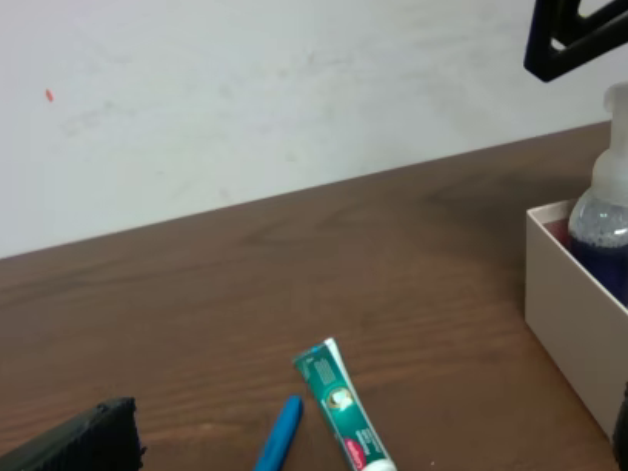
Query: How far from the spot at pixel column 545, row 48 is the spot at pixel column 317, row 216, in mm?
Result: About 365 millimetres.
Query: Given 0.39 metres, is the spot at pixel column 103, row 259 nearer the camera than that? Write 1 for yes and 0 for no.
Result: 0
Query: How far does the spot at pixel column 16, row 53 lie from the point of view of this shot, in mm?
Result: Maybe 531 millimetres.
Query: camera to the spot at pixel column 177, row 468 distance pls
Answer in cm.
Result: About 30.9 centimetres.
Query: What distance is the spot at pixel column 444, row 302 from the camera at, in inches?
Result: I'd say 15.2 inches.
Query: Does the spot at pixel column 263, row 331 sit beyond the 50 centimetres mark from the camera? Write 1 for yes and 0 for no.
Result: 0
